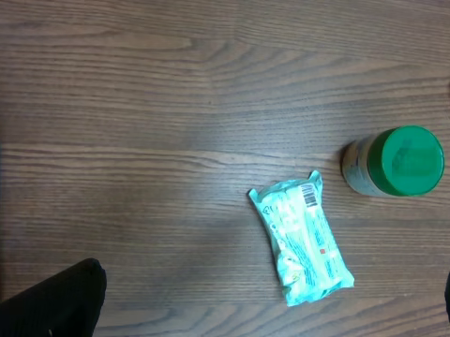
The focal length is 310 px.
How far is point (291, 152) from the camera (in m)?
0.342
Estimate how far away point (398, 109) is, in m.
0.371
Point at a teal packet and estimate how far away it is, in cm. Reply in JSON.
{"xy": [313, 271], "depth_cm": 30.9}
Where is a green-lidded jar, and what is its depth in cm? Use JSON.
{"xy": [392, 163], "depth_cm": 26.8}
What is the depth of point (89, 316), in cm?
8.5
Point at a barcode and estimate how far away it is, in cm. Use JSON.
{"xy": [307, 187], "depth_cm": 32.0}
